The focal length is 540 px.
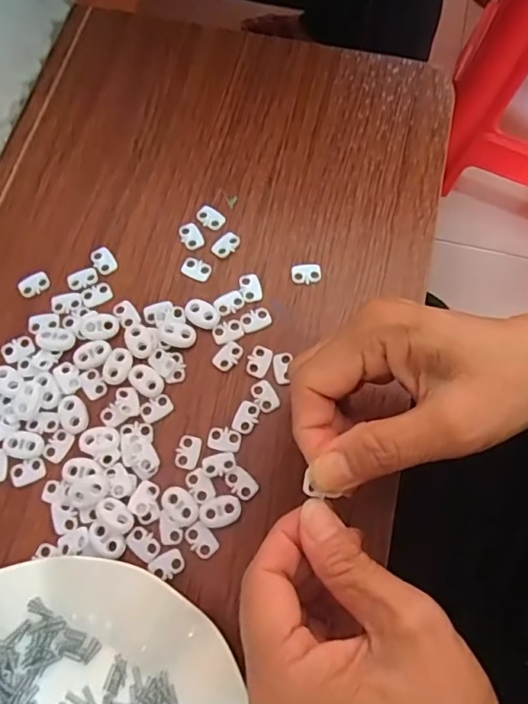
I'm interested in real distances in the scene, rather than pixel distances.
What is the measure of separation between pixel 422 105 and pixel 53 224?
27.4cm

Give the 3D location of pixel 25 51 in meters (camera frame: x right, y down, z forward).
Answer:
(-0.174, -0.219, 0.391)

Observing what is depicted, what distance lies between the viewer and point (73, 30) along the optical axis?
0.416 metres

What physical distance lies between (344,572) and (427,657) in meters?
0.039

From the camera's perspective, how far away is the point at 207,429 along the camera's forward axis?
30.9cm

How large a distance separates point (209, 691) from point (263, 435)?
0.128 meters

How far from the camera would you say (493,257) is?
0.934 m

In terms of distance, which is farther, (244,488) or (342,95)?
(342,95)

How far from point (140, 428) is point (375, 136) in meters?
0.258

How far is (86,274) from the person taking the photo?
1.118 ft

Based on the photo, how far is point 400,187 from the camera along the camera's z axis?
1.205 feet

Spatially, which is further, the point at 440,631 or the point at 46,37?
the point at 46,37

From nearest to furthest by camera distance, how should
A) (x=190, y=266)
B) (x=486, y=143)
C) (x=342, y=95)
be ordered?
(x=190, y=266)
(x=342, y=95)
(x=486, y=143)

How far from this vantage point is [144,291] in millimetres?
339

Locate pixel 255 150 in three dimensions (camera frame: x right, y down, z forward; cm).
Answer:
(-0.6, -14.2, 37.6)

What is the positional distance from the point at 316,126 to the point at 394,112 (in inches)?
2.27

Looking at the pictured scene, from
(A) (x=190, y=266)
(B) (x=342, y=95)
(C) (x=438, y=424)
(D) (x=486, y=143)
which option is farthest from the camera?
(D) (x=486, y=143)

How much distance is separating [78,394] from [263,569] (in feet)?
0.537

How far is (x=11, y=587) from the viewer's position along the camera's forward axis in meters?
0.264

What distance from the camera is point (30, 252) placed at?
35.0 cm

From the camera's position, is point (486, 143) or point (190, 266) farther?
point (486, 143)

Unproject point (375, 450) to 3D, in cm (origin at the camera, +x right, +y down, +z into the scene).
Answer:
(4.4, 3.9, 21.1)

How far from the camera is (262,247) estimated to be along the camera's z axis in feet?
1.151
